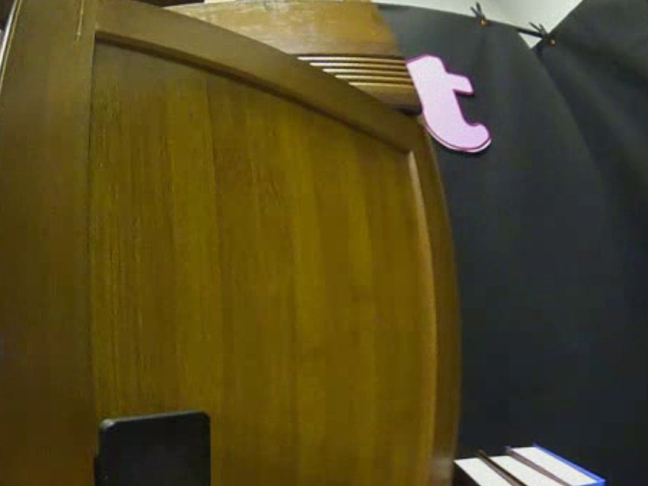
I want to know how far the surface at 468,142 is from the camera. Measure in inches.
~36.8in.

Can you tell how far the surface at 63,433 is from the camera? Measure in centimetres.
~11.6cm.

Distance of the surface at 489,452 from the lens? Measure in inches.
~30.0in.

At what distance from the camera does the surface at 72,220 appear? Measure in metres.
~0.139m.

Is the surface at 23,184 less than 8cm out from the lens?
No.

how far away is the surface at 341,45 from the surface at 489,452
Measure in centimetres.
~78.5cm.

